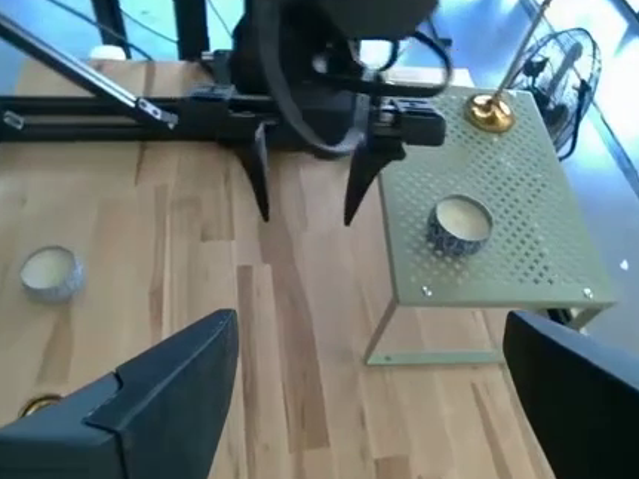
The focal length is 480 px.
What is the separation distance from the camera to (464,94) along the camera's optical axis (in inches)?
25.02

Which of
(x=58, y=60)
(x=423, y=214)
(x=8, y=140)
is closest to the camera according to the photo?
(x=423, y=214)

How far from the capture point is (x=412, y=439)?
52.6 cm

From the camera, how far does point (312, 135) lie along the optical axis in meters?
0.28

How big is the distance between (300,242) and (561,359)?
1.900ft

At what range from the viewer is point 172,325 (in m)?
0.57

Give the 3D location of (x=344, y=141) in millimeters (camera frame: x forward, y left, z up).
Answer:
(302, -16, 61)

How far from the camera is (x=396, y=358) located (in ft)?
1.89

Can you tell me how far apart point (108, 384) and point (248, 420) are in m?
0.48

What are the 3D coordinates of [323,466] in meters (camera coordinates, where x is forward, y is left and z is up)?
(0.500, -0.005, -0.238)

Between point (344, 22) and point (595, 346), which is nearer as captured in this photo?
point (595, 346)

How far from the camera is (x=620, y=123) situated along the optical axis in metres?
2.37

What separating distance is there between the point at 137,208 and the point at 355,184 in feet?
1.29

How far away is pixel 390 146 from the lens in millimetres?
343

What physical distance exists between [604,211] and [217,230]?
1.92 meters

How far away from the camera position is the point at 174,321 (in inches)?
22.56

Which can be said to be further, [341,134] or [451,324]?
[451,324]

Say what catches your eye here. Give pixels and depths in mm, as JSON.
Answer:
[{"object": "patterned cup", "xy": [458, 226], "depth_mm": 469}]
